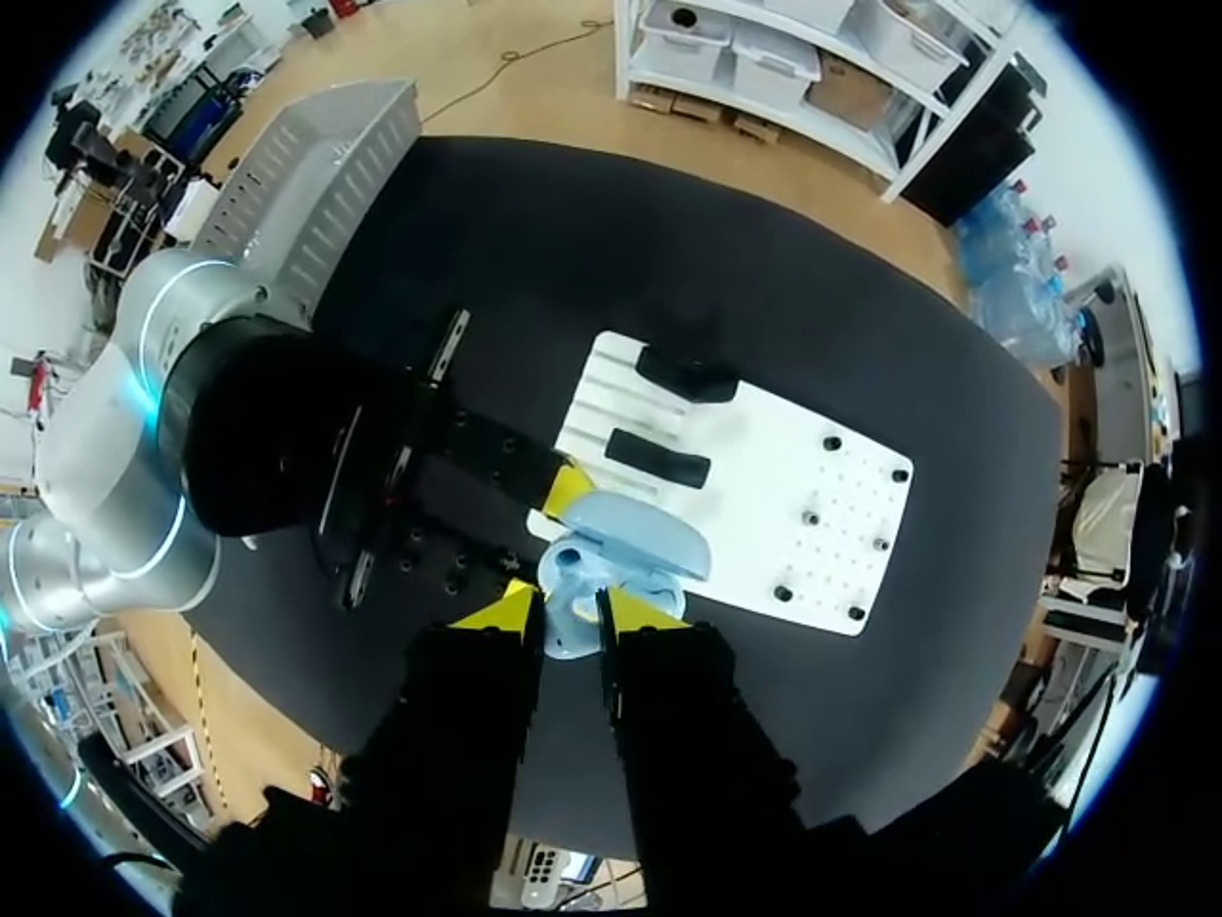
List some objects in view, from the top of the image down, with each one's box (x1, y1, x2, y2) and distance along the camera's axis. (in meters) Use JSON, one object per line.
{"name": "cardboard box", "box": [672, 96, 724, 124], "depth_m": 1.086}
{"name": "cardboard box", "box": [733, 113, 781, 145], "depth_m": 1.060}
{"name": "white perforated board", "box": [556, 332, 915, 636], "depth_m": 0.273}

